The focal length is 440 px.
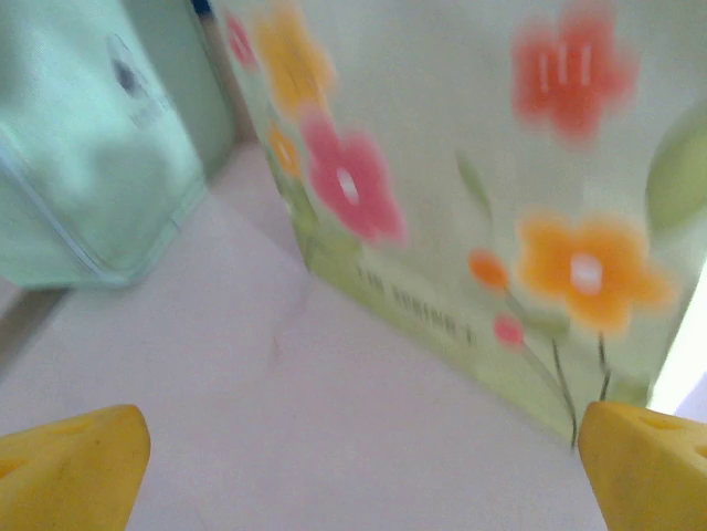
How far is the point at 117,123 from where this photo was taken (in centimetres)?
30.5

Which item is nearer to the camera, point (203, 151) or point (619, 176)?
point (619, 176)

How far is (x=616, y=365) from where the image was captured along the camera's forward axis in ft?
0.450

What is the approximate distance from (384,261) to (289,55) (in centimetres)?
10.0

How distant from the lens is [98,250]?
290 millimetres

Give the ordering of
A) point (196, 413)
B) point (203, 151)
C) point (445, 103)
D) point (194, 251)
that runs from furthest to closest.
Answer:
point (203, 151) > point (194, 251) > point (196, 413) > point (445, 103)

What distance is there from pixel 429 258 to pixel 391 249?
0.94 inches

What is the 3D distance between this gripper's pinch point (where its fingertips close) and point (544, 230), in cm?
8.0

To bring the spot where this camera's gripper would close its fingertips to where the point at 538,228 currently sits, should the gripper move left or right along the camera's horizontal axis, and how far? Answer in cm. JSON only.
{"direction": "right", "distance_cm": 5.4}

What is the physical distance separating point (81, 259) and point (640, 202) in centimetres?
30.8

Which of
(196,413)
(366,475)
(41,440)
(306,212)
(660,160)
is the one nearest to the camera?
(41,440)

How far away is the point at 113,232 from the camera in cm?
30.1

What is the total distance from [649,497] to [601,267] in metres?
0.065

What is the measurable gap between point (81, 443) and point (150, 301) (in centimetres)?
24.7

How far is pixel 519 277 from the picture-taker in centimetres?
14.8

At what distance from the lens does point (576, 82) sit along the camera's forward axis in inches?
3.91

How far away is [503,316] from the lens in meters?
0.167

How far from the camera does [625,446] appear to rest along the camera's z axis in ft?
0.256

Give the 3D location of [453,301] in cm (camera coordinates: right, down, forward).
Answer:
(4.3, 1.6, 18.7)

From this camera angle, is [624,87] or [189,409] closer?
[624,87]

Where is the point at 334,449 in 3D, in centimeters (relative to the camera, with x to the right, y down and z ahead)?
(-0.9, 8.4, 19.6)

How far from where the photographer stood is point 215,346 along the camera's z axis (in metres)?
0.258

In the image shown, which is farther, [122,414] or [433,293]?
[433,293]

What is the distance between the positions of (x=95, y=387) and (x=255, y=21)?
21.6cm

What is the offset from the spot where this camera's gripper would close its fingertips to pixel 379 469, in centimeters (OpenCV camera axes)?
(0.9, 5.3, 9.3)

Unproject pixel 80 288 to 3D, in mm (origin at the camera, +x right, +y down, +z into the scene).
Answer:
(-206, 17, 324)

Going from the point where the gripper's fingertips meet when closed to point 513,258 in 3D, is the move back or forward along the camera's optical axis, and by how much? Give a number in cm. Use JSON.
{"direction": "forward", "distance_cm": 5.2}
